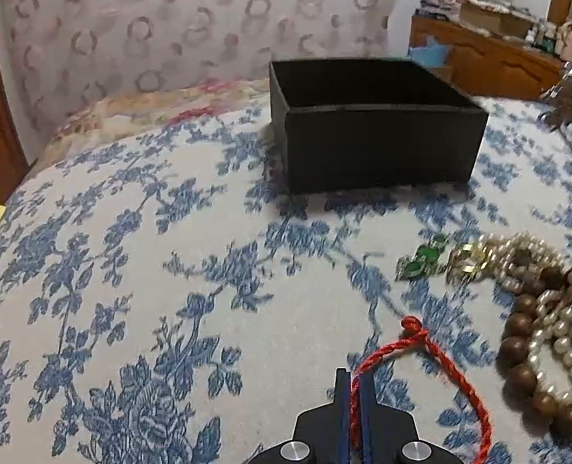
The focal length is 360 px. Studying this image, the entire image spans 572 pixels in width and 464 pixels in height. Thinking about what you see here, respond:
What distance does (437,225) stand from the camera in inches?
7.70

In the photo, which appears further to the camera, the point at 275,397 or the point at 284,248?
the point at 284,248

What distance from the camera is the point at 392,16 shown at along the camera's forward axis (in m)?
1.91

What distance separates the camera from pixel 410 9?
1.90 m

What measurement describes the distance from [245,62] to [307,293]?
80.83 inches

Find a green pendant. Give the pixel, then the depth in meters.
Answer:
[423,259], 0.169 meters

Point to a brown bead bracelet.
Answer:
(531, 390)

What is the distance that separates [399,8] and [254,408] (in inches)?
94.64

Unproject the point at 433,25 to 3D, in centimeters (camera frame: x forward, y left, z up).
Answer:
(175.5, -78.4, 126.8)

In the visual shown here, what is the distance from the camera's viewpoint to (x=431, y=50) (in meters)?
1.67

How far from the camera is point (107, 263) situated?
0.624 feet

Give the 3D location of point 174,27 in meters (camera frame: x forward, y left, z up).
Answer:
(1.680, 0.651, 1.124)

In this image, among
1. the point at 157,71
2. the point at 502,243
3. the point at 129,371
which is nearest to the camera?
the point at 129,371

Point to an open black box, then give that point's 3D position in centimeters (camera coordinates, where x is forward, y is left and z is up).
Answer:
[373, 139], at (20.1, -4.9, 5.5)

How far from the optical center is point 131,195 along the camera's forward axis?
0.794 feet

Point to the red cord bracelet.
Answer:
[449,370]

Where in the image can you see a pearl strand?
[569,329]

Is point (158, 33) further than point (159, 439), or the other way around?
point (158, 33)

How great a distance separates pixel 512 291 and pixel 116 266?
0.21 meters

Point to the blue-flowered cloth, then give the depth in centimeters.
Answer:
(133, 303), 16.6 centimeters

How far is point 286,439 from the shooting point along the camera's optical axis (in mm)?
112

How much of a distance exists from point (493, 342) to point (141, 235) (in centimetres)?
19.8

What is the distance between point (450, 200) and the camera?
215 mm
